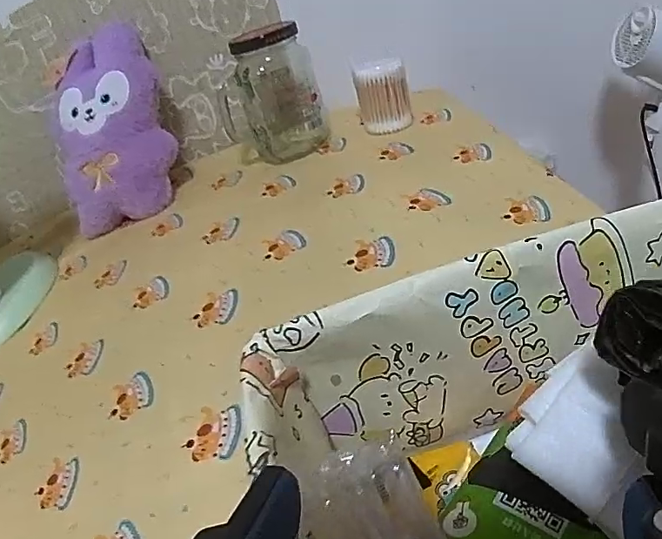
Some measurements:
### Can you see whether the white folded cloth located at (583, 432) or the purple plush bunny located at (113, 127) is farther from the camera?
purple plush bunny

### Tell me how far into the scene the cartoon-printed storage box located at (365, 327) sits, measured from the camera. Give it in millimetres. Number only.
179

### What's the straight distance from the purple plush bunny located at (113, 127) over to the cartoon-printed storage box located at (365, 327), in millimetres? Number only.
460

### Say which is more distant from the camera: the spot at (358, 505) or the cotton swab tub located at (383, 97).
cotton swab tub located at (383, 97)

